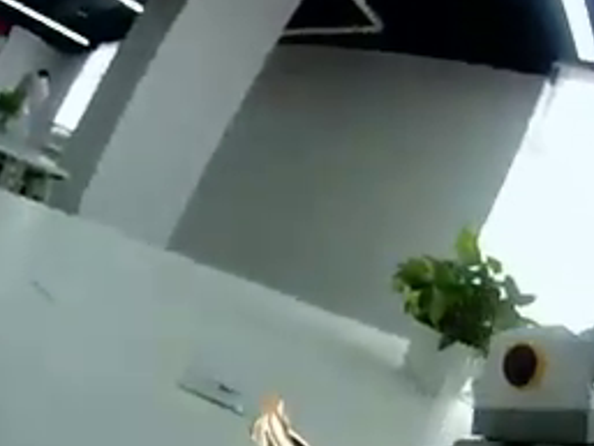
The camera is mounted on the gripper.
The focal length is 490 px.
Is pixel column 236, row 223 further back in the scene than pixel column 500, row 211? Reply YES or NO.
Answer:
YES
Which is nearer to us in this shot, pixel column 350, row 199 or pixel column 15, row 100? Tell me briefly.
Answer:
The nearer one is pixel column 350, row 199.
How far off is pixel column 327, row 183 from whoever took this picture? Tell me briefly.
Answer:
Maybe 3.31 m.
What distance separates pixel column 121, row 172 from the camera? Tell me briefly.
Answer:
Somewhere near 2.69 m.
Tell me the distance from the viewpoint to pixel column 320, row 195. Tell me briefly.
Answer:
I'd say 3.31 m.
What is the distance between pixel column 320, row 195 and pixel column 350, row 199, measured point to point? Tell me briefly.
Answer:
Estimated: 0.25 m.
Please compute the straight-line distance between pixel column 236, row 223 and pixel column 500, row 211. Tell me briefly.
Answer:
They're about 1.92 m apart.
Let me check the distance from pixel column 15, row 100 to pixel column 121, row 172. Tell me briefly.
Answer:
About 2.29 m, straight-line.
